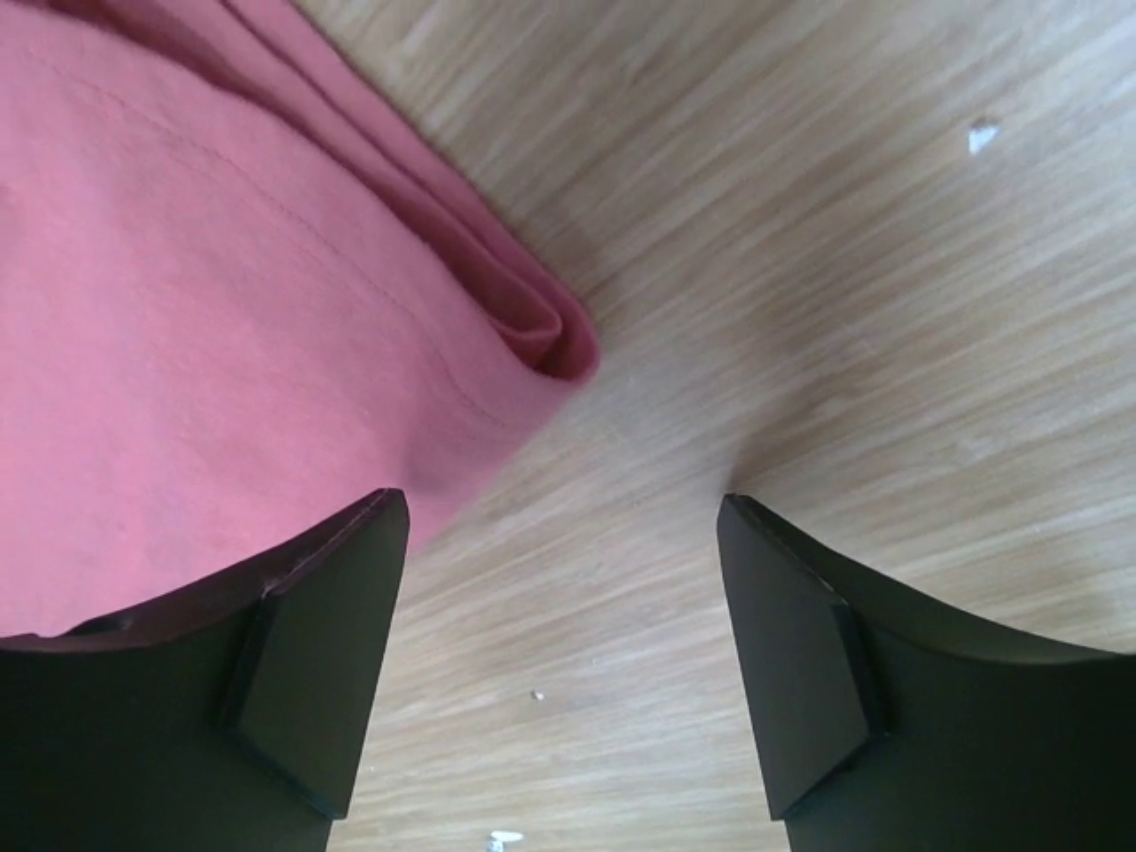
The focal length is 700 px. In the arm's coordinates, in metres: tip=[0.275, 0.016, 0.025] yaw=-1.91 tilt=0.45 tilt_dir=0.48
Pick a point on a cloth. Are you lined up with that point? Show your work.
Cloth: pixel (270, 318)
Going straight down, the gripper lands at: (580, 468)
Offset right in the picture ≈ -0.078 m
Offset up in the picture ≈ 0.028 m
Picture right, in the arm's axes = (cos(yaw), sin(yaw)) = (cos(-1.91), sin(-1.91)) = (-0.333, -0.943)
Picture up, in the arm's axes = (-sin(yaw), cos(yaw)) = (0.943, -0.333)
Move = offset right × picture right + offset up × picture up = -0.078 × (-0.333, -0.943) + 0.028 × (0.943, -0.333) = (0.052, 0.064) m
New position = tip + move = (0.275, 0.016) + (0.052, 0.064) = (0.327, 0.080) m
Distance to move = √(0.052² + 0.064²) = 0.082 m
Lined up (within 0.02 m)? 0.082 ≥ 0.02, so no
